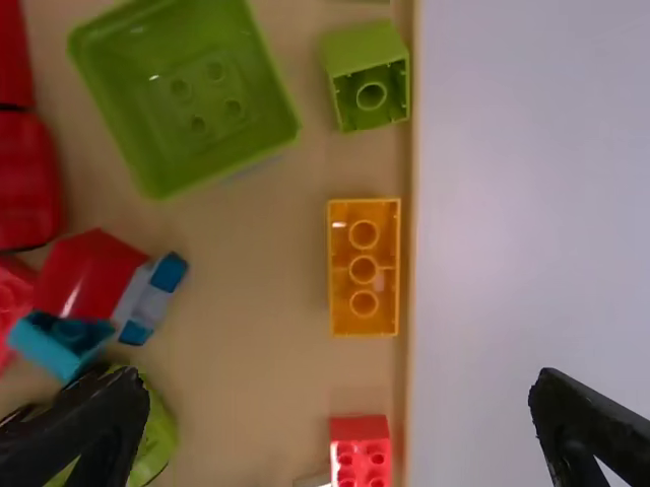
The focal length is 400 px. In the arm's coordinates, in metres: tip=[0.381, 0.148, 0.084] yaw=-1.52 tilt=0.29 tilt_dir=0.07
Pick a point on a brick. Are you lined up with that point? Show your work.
Brick: at (365, 268)
Where the gripper would land: (336, 292)
Error right in the image ≈ 0.014 m
Error up in the image ≈ 0.010 m
Image right, in the arm's axes = (cos(yaw), sin(yaw)) = (cos(-1.52), sin(-1.52)) = (0.051, -0.999)
Image up, in the arm's axes = (-sin(yaw), cos(yaw)) = (0.999, 0.051)
Move = error right × image right + error up × image up = 0.014 × (0.051, -0.999) + 0.010 × (0.999, 0.051) = (0.011, -0.013) m
Target = tip + move = (0.381, 0.148) + (0.011, -0.013) = (0.392, 0.135) m
Distance to move = √(0.011² + (-0.013)²) = 0.017 m
Lined up (within 0.02 m)? 0.017 < 0.02, so yes
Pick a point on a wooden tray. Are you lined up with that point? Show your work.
Wooden tray: at (254, 325)
Where the gripper would land: (336, 292)
Error right in the image ≈ -0.043 m
Error up in the image ≈ -0.024 m
Image right, in the arm's axes = (cos(yaw), sin(yaw)) = (cos(-1.52), sin(-1.52)) = (0.051, -0.999)
Image up, in the arm's axes = (-sin(yaw), cos(yaw)) = (0.999, 0.051)
Move = error right × image right + error up × image up = -0.043 × (0.051, -0.999) + (-0.024) × (0.999, 0.051) = (-0.026, 0.042) m
Target = tip + move = (0.381, 0.148) + (-0.026, 0.042) = (0.355, 0.190) m
Distance to move = √((-0.026)² + 0.042²) = 0.049 m
Lined up (within 0.02 m)? 0.049 ≥ 0.02, so no
